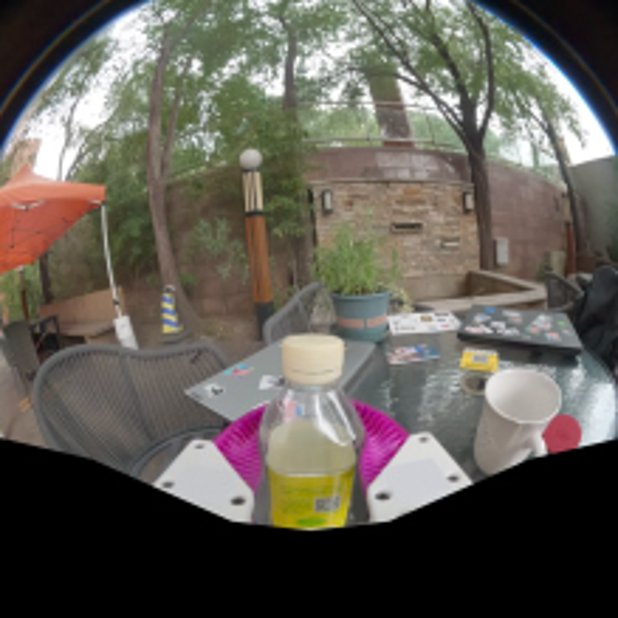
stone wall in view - yes
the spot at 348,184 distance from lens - 3.08 m
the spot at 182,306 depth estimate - 2.74 m
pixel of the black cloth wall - can't see any black cloth wall
